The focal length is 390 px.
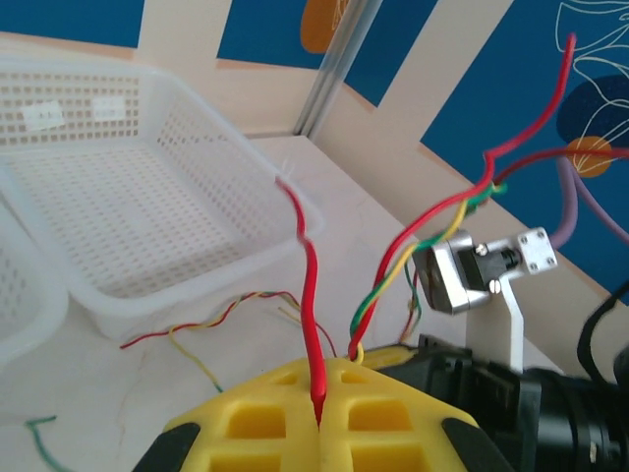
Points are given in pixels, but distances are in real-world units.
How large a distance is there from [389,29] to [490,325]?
659mm

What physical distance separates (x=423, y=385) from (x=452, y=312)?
4.1 centimetres

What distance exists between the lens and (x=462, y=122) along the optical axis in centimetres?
65.8

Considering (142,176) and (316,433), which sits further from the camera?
(142,176)

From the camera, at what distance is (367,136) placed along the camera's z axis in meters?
0.780

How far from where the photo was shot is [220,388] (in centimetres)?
35.2

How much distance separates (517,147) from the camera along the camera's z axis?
0.613 m

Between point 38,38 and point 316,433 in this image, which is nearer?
point 316,433

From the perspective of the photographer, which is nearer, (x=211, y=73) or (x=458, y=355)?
(x=458, y=355)

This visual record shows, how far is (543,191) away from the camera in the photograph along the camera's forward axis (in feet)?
1.977

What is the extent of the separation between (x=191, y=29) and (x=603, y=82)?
574 mm

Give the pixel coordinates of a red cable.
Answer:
(311, 295)

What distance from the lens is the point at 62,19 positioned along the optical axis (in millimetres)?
418

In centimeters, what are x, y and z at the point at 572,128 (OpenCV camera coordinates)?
(37.8, -15.7, 56.2)

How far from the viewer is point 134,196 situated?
0.471m

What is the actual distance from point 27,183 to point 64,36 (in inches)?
6.71

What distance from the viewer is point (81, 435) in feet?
0.926

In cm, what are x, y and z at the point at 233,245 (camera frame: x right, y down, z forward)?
(-10.2, 1.2, 48.5)
